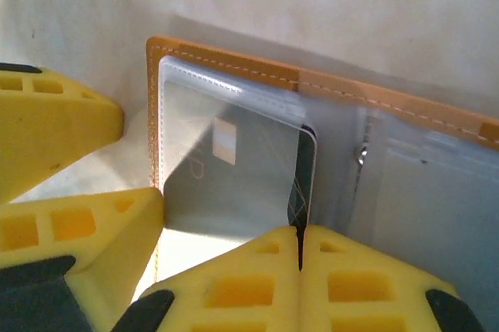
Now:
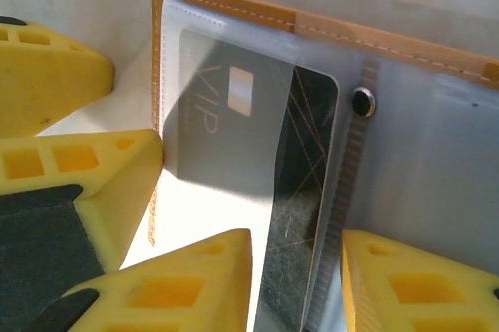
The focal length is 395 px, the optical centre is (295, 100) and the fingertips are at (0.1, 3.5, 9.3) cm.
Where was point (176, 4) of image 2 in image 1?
[171, 63]
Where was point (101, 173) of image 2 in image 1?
[97, 240]
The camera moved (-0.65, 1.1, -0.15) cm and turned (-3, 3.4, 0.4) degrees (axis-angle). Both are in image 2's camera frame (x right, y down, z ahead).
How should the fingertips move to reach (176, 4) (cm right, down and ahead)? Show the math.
Same point in image 1: (171, 63)
Lens distortion: small
Corrected for the turn = (171, 63) rotated by (3, -3.4, -0.4) degrees = (144, 42)
Parallax in y = 42 − 4 = 38 px
Pixels from centre = 42 − 100 = -58 px
Depth = (focal length × move down − pixels from centre × move ahead) ÷ parallax = (395 × 1.1 − (-58) × (-0.15)) ÷ 38 = (434.5 − 8.7) ÷ 38 = 425.8 ÷ 38 = 11.2 cm
Right of the camera = (x − centre x) × depth ÷ focal length = (176 − 295) × 11.2 ÷ 395 = -3.4 cm
Down from the camera = (y − centre y) × depth ÷ focal length = (4 − 100) × 11.2 ÷ 395 = -2.7 cm
From the fingertips = (right, down, depth) − fingertips = (-3.4, -2.7, 11.2) − (0.1, 3.5, 9.3) = (-3.5, -6.2, 1.9) cm
Between the fingers? no
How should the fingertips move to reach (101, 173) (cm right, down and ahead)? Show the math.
Same point in image 1: (97, 240)
Lens distortion: small
Corrected for the turn = (97, 240) rotated by (3, -3.4, -0.4) degrees = (71, 223)
Parallax in y = 223 − 173 = 50 px
Pixels from centre = 223 − 100 = 123 px
Depth = (focal length × move down − pixels from centre × move ahead) ÷ parallax = (395 × 1.1 − 123 × (-0.15)) ÷ 50 = (434.5 − (-18.45)) ÷ 50 = 452.95 ÷ 50 = 9.1 cm
Right of the camera = (x − centre x) × depth ÷ focal length = (101 − 295) × 9.1 ÷ 395 = -4.5 cm
Down from the camera = (y − centre y) × depth ÷ focal length = (173 − 100) × 9.1 ÷ 395 = 1.7 cm
From the fingertips = (right, down, depth) − fingertips = (-4.5, 1.7, 9.1) − (0.1, 3.5, 9.3) = (-4.6, -1.8, -0.2) cm
Between the fingers? maybe
